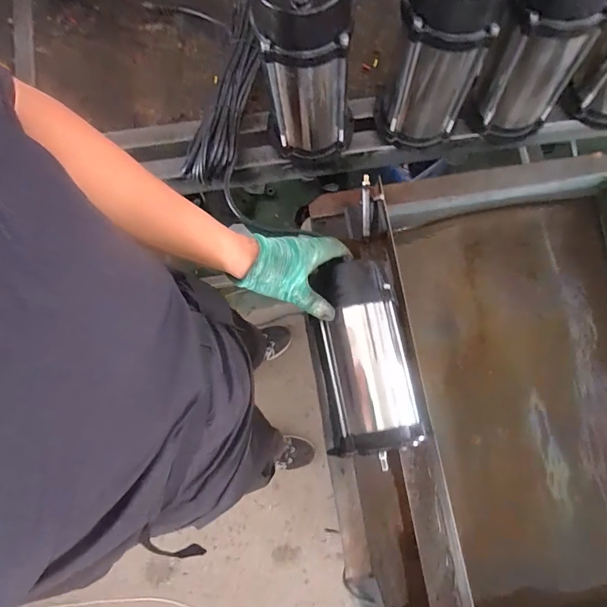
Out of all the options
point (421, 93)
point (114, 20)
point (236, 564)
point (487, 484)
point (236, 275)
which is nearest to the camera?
point (236, 275)

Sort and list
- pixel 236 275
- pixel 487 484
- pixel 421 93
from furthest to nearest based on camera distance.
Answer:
pixel 487 484 > pixel 421 93 > pixel 236 275

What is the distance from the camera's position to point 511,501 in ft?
2.304

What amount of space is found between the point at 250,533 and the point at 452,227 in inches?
46.08

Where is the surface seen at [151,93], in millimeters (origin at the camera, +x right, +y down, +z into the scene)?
(-274, -382, 813)

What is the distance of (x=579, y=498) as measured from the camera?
64.8 centimetres

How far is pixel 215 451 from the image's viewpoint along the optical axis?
442 mm

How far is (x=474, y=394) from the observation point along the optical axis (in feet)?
2.450

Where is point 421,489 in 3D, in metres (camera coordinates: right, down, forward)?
(0.179, 0.281, 0.556)

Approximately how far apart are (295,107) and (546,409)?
674mm

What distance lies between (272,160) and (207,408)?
470 mm

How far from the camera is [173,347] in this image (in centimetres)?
33.5

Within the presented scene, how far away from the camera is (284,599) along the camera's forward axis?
47.20 inches

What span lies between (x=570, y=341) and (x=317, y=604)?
1.112 m

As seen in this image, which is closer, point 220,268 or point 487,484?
point 220,268

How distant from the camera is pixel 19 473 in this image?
0.752ft

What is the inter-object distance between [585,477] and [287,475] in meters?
0.920

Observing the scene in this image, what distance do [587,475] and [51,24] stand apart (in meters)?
1.274

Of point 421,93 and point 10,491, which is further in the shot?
point 421,93

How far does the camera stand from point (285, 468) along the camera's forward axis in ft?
4.297

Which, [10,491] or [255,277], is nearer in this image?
[10,491]

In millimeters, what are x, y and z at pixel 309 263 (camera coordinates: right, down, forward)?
(11, -45, 500)

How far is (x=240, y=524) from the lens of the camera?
1307 mm
